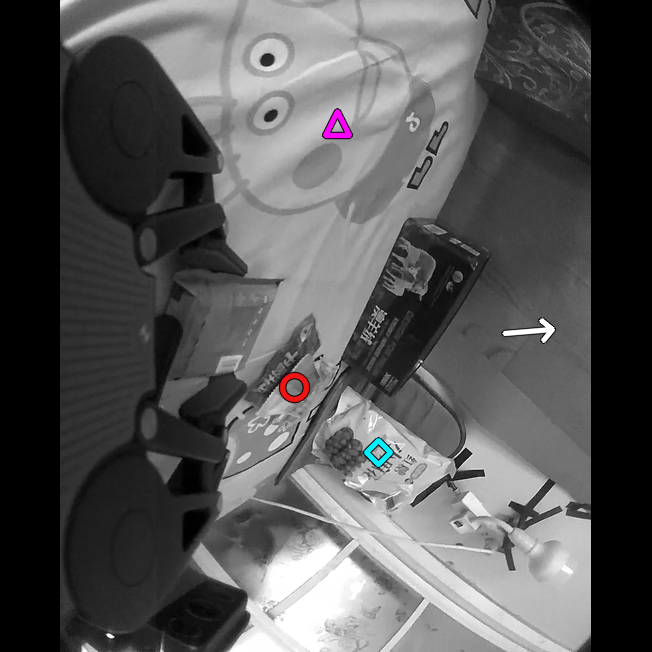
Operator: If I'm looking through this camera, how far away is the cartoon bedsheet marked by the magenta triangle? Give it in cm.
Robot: 13.6 centimeters
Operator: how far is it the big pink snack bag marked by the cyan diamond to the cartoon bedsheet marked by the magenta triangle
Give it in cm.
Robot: 45.3 centimeters
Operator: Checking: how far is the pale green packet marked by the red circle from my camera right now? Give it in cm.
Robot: 24.8 centimeters
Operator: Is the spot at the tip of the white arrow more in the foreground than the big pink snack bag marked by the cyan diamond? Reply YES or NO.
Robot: YES
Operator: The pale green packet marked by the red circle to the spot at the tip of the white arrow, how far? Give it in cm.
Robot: 33.3 centimeters
